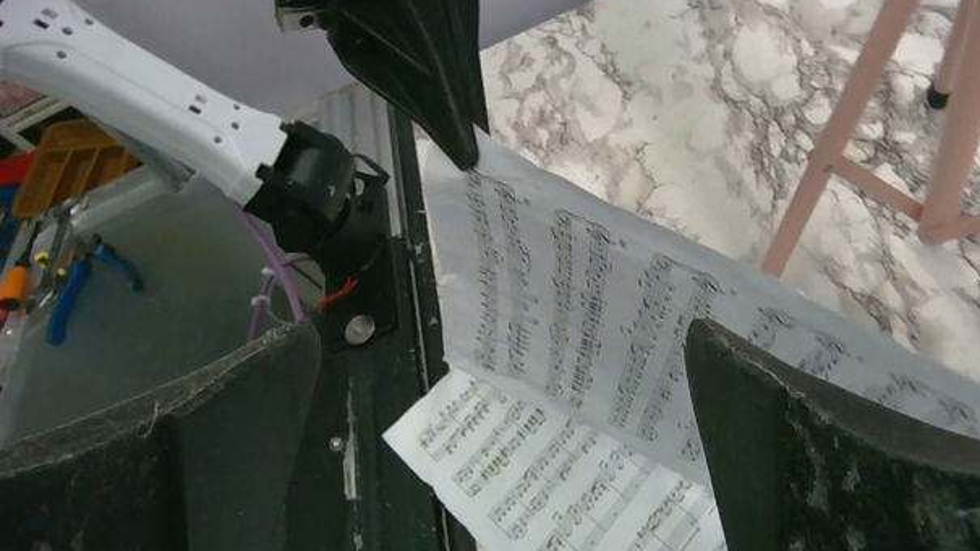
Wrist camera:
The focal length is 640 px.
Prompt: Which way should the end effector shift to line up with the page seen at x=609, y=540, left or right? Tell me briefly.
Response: Horizontally, the page seen at x=609, y=540 is offset from the gripper to the right.

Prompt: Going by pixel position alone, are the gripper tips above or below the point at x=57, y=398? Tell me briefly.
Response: In the image, the gripper tips are above the point at x=57, y=398.

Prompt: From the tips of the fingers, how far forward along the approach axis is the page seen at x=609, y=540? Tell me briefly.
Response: The axial distance from the jaws to the page seen at x=609, y=540 is 3.6 centimeters.

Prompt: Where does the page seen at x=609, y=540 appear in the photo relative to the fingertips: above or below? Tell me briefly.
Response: In the photo, the page seen at x=609, y=540 is below the fingertips.

